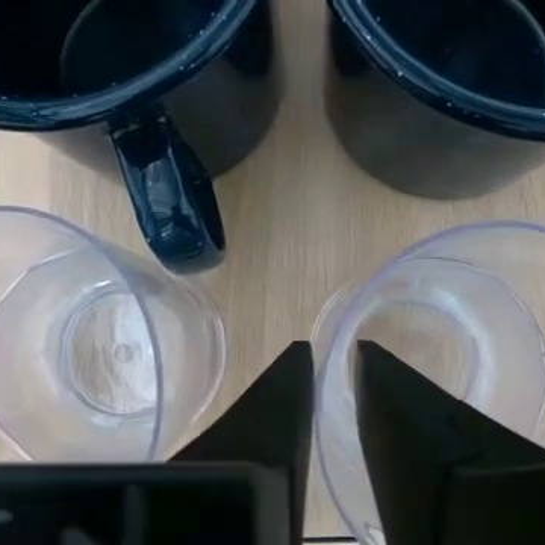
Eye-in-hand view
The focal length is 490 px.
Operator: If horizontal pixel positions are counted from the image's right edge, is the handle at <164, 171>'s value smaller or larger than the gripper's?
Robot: larger
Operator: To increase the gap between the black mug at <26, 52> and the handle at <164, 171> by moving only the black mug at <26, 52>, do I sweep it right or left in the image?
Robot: left
